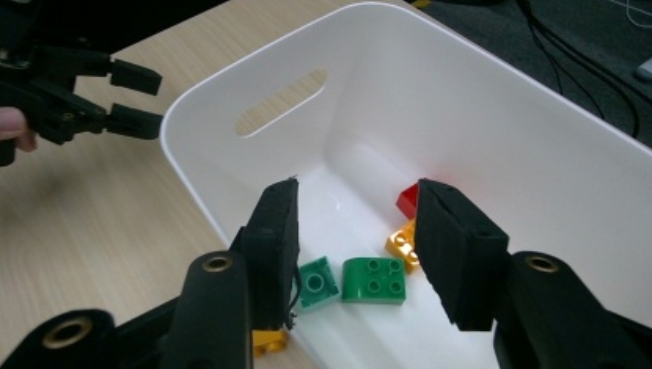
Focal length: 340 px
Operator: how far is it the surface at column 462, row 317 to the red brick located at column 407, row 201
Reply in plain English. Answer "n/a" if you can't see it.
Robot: Just about 219 mm.
